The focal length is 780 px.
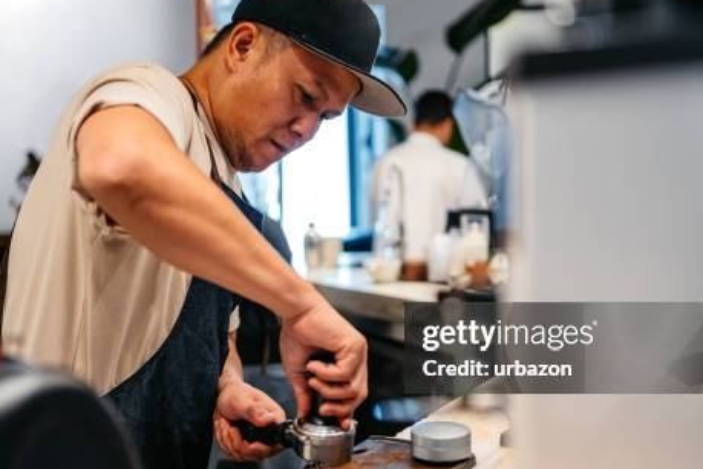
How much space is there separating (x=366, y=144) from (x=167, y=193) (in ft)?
20.0

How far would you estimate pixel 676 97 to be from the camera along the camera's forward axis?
0.45 m

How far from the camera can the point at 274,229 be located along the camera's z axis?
2.78 meters

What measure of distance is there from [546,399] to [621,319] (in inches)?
2.9

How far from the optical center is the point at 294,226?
683 centimetres

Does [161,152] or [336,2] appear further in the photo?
[336,2]

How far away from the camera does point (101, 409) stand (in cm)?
46

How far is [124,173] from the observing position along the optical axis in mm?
1044

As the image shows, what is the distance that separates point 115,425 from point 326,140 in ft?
21.7

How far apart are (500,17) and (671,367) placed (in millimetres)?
4928

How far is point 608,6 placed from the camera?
45cm

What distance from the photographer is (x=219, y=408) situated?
1.67 meters

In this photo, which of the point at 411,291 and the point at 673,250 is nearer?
the point at 673,250

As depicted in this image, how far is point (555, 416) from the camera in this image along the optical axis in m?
0.51

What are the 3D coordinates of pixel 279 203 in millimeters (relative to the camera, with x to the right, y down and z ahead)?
(-615, -268, 6629)

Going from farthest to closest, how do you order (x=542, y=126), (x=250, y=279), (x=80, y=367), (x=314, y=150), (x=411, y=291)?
(x=314, y=150), (x=411, y=291), (x=80, y=367), (x=250, y=279), (x=542, y=126)

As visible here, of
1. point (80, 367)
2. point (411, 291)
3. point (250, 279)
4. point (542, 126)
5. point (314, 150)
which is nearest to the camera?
point (542, 126)

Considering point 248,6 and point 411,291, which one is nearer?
point 248,6

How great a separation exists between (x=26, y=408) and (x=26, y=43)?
6.67 metres

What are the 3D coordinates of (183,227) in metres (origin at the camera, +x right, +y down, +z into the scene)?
(-0.23, -0.01, 1.04)

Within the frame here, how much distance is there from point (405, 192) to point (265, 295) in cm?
321

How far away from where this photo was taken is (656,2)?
1.45 feet

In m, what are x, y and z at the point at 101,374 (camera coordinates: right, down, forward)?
(-0.47, 0.26, 1.45)
